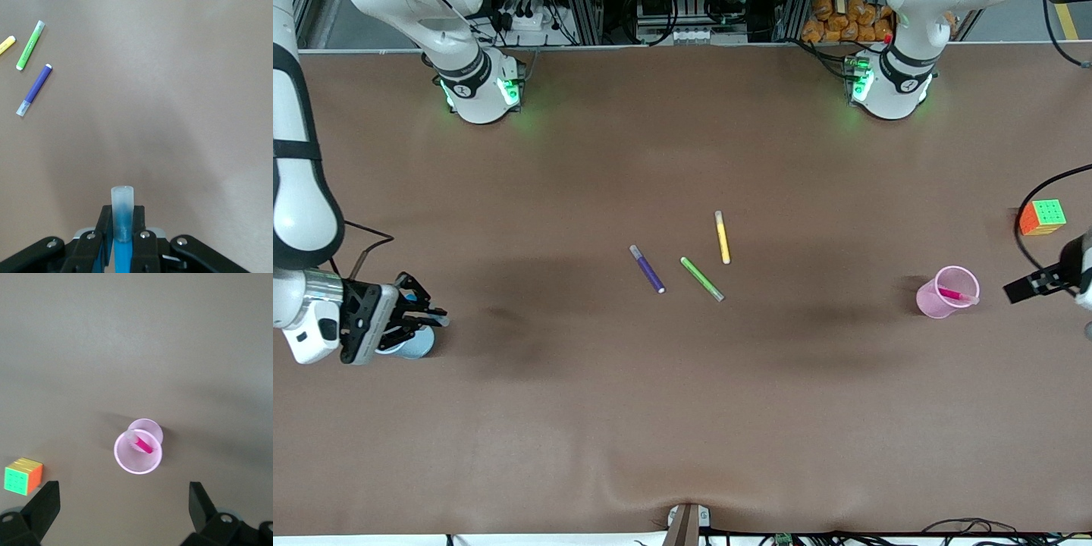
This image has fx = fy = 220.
If the gripper were to line up with the marker at column 144, row 444, would it shift left or right?
Right

In a straight line, how far is the cup at column 138, row 454 from the fingertips?
331 millimeters

Along the gripper's forward direction, how far do the fingertips have left to the marker at column 144, row 444?
290 millimeters

